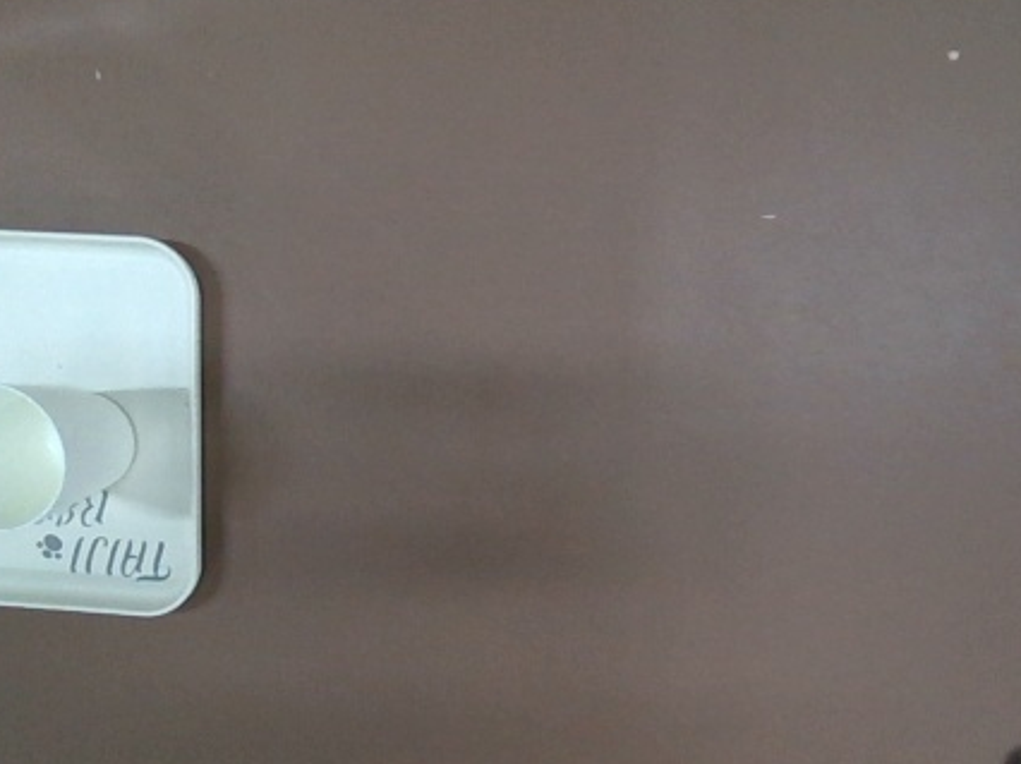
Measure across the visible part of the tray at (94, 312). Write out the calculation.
Actual size ≈ 22.3 cm
Edges: (26, 233), (26, 607)
Size in the image = 607 − 233 = 374 px
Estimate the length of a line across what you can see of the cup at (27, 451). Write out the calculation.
Actual size ≈ 7.2 cm
Edges: (27, 386), (27, 523)
Size in the image = 523 − 386 = 137 px
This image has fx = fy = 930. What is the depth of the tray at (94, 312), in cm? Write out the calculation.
Depth = focal length × actual size / size in the image = 930 × 22.3 / 374 = 55.5 cm
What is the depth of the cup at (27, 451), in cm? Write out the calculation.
Depth = focal length × actual size / size in the image = 930 × 7.2 / 137 = 48.9 cm
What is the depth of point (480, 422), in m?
0.53
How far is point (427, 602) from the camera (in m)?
0.55
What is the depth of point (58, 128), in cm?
52.3
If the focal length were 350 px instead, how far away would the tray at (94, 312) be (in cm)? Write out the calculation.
Depth = focal length × actual size / size in the image = 350 × 22.3 / 374 = 20.9 cm
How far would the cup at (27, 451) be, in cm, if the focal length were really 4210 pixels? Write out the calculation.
Depth = focal length × actual size / size in the image = 4210 × 7.2 / 137 = 221.3 cm
